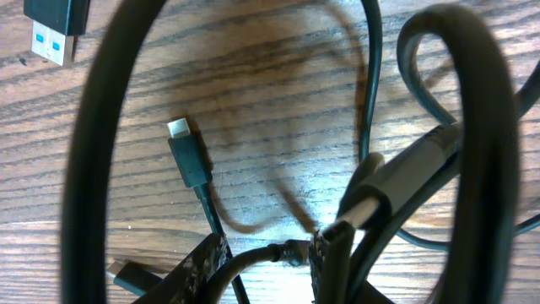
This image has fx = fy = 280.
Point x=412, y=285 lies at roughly 15.0 cm from the camera.
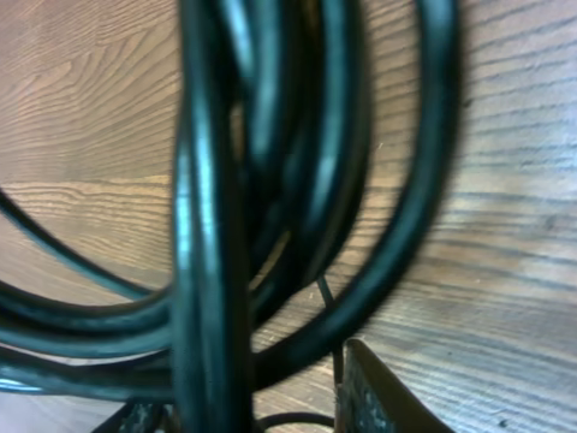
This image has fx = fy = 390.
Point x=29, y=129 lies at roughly 44.4 cm from the camera.
